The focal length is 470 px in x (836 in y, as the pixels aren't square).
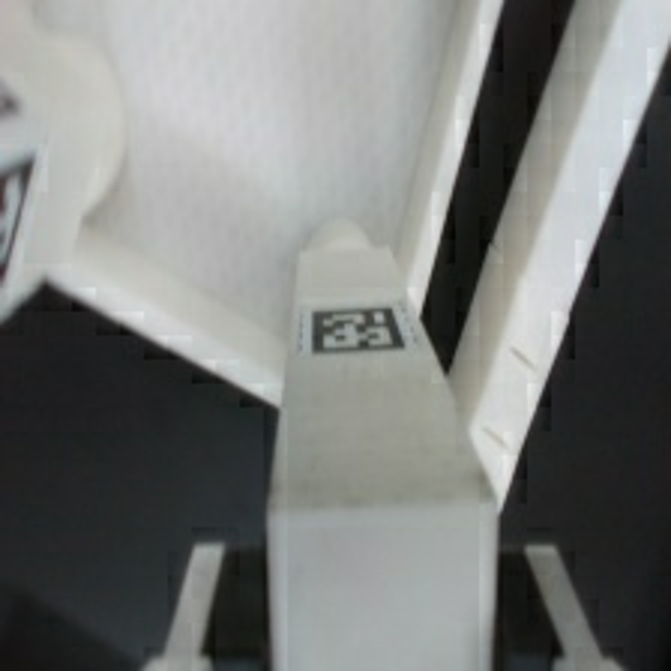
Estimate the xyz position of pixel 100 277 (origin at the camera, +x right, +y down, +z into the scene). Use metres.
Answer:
(-0.085, -0.011, 0.168)

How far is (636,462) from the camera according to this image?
0.731ft

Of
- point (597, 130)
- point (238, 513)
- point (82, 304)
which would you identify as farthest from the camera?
point (238, 513)

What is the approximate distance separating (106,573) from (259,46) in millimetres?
142

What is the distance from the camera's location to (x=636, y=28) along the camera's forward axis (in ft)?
0.522

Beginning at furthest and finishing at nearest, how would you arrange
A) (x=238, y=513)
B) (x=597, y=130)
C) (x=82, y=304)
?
(x=238, y=513) → (x=82, y=304) → (x=597, y=130)

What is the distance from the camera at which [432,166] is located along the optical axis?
0.562 ft

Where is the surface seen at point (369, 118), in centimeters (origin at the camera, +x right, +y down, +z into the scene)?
(1.1, -4.6, 18.2)

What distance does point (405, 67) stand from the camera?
7.10 inches

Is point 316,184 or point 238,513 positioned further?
point 238,513

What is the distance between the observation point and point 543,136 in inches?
7.17

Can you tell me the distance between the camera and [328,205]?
18.7cm

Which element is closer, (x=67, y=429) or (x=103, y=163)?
(x=103, y=163)

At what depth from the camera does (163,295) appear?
0.578ft

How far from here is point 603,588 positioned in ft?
0.765

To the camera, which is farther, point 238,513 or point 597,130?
point 238,513

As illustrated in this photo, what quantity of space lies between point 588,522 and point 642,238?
0.255 ft

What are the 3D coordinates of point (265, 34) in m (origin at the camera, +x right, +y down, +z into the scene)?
(-0.028, -0.061, 0.174)

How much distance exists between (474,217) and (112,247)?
143 mm

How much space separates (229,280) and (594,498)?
0.581 ft

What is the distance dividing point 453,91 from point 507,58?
35 mm

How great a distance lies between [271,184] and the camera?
0.183 meters

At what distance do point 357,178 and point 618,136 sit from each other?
0.092 metres
